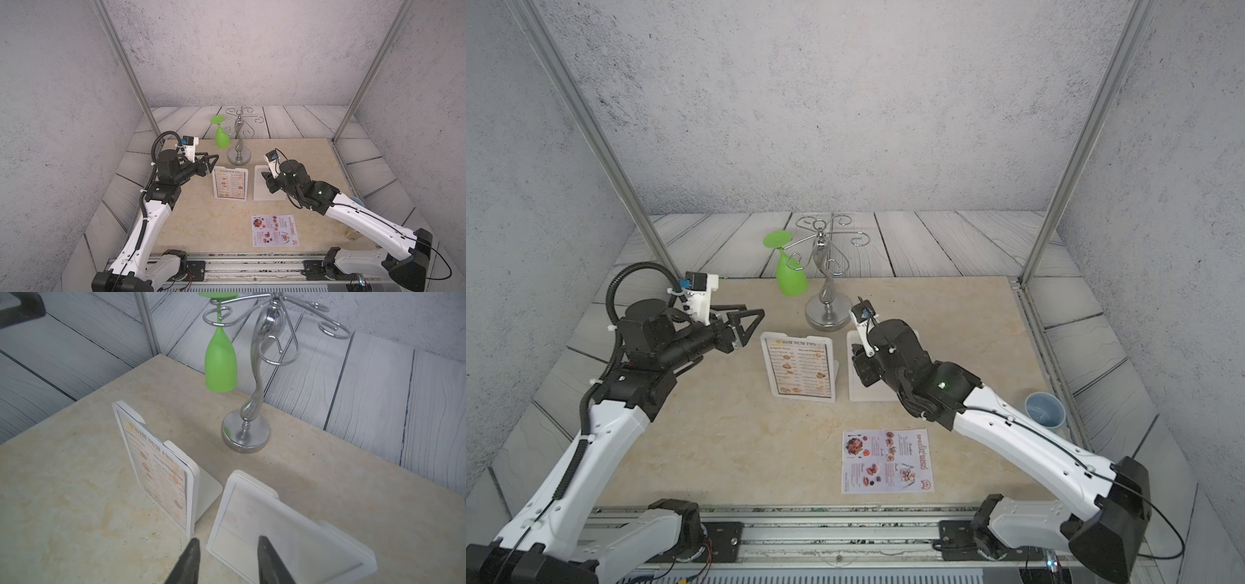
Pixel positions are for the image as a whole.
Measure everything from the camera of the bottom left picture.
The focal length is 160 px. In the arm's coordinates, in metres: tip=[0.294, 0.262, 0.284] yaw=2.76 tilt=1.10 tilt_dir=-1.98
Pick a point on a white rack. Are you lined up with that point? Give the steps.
White rack: at (193, 494)
Spot straight below the gripper: (221, 565)
Error right in the image ≈ -0.044 m
Error up in the image ≈ 0.065 m
Image right, in the arm's axes = (cos(yaw), sin(yaw)) = (cos(2.76), sin(2.76)) = (-0.928, 0.372)
Image up, in the arm's axes = (-sin(yaw), cos(yaw)) = (-0.372, -0.928)
Move = error right × image right + error up × image up = -0.044 × (-0.928, 0.372) + 0.065 × (-0.372, -0.928) = (0.017, -0.077) m
Target = tip + move = (0.294, 0.262) + (0.017, -0.077) = (0.311, 0.185) m
Distance to move = √(0.017² + (-0.077)²) = 0.079 m
Lined up (within 0.02 m)? 0.079 ≥ 0.02, so no
